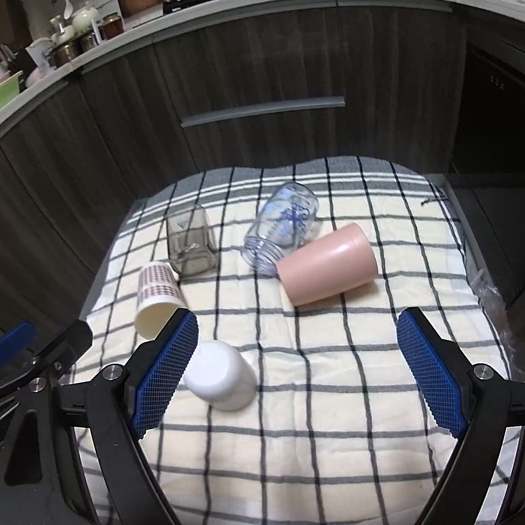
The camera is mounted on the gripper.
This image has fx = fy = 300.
Query: Compared to the pink cup @ (x=339, y=261), is the plain white cup @ (x=217, y=375) more to the left or to the right in this photo?
Result: Left.
Query: Where the plain white cup @ (x=217, y=375) is the reference, is the checked cloth @ (x=339, y=437) right or left of it in the photo?
Result: Right.
Query: Is the width of the pink cup @ (x=339, y=261) smaller than 5 inches? Return a boolean.
Result: True
Query: If the robot picked up the checked cloth @ (x=339, y=437) and carried it over to the pink cup @ (x=339, y=261), would it move up or down in the image?
Result: Up.
